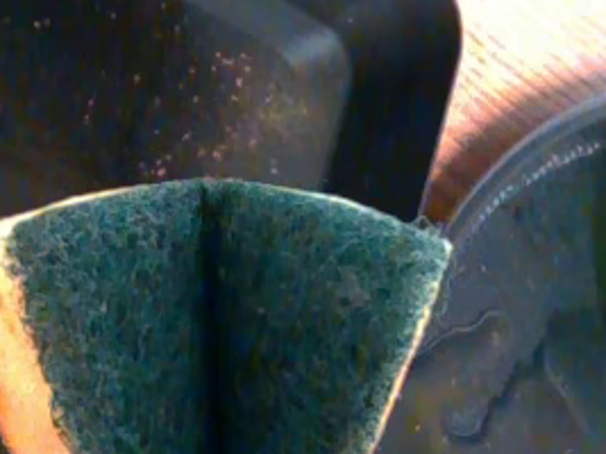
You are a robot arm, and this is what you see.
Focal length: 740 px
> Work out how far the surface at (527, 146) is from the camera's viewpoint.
0.275 m
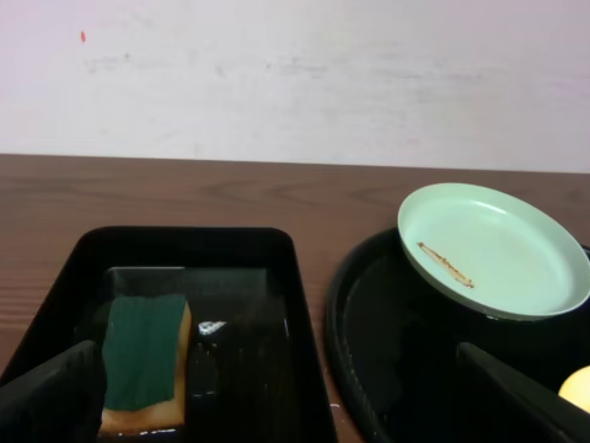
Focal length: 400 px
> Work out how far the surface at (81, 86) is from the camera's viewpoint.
0.533 m
